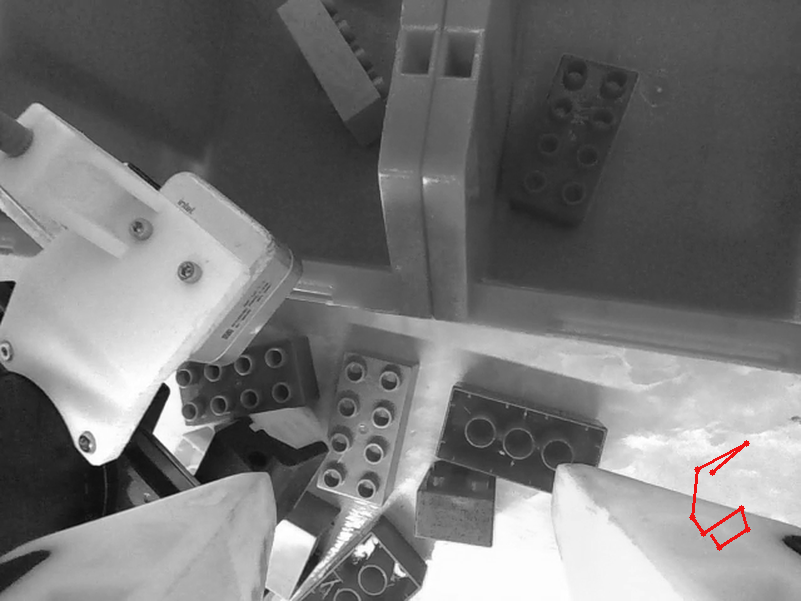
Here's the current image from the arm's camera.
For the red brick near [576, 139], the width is 3.1 cm.
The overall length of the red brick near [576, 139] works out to 6.6 cm.
